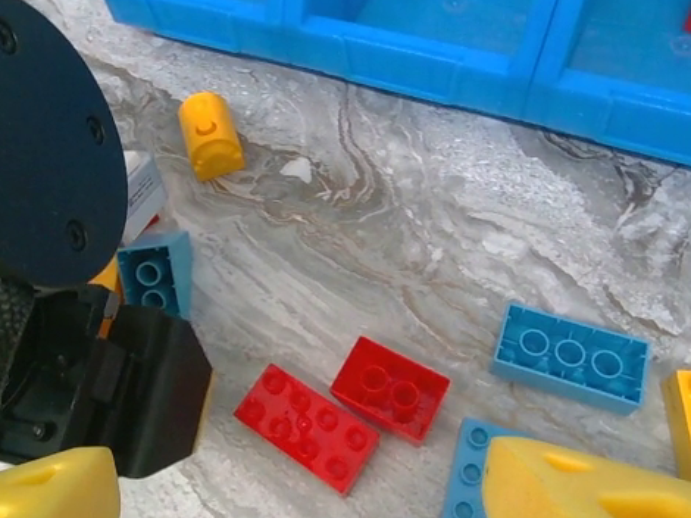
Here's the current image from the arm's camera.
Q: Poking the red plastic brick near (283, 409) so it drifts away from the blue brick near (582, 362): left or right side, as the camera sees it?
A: right
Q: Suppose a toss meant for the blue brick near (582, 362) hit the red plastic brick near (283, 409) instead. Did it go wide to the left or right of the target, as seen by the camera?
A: left
